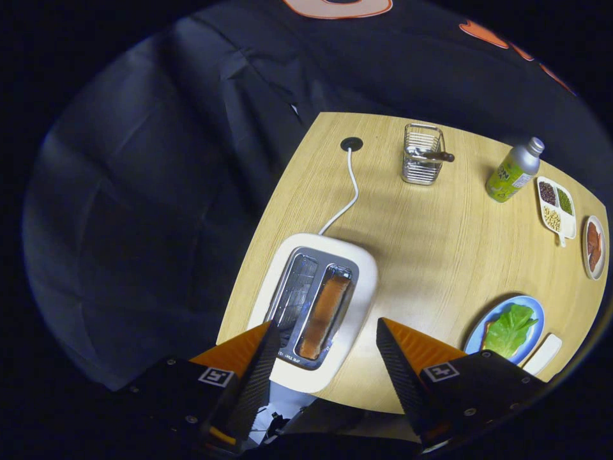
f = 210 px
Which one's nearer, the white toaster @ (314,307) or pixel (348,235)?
the white toaster @ (314,307)
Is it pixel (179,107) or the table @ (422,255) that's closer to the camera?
the table @ (422,255)
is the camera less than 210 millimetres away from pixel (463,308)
no
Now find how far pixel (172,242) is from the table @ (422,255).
676 millimetres
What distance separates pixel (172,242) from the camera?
563 millimetres
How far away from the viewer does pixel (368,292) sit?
202 millimetres
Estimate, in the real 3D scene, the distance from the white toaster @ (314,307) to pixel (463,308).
294 millimetres
